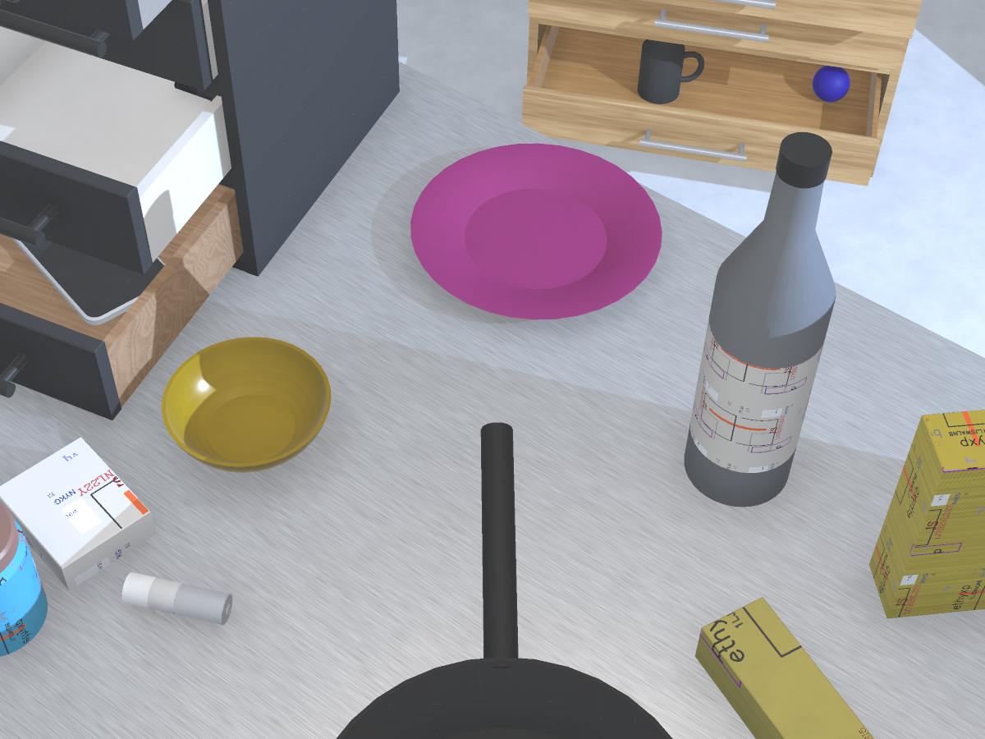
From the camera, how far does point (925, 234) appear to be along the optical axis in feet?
8.520

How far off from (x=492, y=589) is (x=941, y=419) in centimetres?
29.8

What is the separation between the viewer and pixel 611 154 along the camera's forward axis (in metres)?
2.711

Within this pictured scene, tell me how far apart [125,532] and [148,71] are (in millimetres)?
326

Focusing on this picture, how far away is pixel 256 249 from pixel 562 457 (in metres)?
0.299

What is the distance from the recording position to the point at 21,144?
3.950ft

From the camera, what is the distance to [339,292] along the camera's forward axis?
1.251 metres

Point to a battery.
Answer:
(176, 598)

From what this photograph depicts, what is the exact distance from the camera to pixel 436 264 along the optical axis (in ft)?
4.112

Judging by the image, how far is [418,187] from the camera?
133.2 cm

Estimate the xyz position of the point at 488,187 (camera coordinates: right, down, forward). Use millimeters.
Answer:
(-3, -152, 1322)

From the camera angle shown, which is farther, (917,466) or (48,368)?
(48,368)

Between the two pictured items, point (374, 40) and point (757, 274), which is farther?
point (374, 40)

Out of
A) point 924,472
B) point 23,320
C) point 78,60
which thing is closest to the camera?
point 924,472

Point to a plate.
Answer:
(536, 231)

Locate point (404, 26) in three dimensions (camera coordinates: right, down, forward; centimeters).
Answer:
(-16.3, -63.4, 293.2)

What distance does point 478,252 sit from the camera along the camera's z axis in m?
1.277

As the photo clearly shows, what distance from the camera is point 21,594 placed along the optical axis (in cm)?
100.1

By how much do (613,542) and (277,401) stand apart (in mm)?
271
